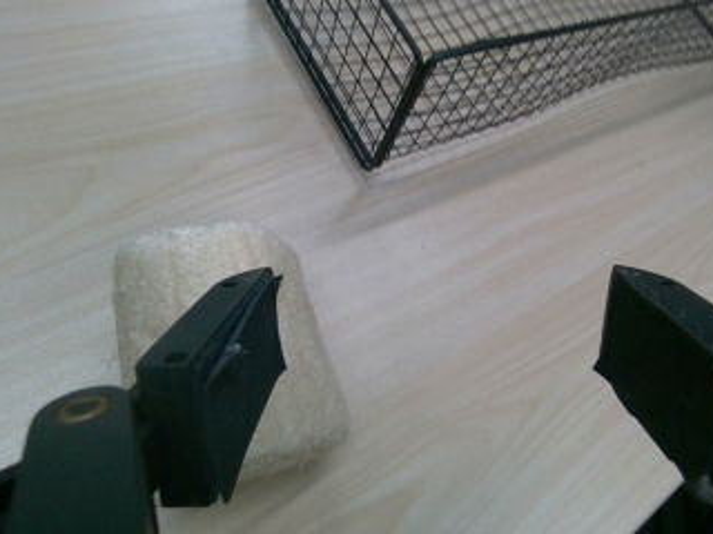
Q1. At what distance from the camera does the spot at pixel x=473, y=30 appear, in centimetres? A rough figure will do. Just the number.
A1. 31

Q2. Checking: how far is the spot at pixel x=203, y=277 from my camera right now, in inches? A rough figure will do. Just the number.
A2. 6

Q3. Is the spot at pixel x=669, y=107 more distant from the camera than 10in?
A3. Yes

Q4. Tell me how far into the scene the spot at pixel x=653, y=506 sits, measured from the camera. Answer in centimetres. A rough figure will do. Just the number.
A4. 22

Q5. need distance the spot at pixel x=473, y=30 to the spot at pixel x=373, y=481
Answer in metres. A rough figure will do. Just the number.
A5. 0.28

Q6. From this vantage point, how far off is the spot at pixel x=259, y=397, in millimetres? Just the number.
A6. 91

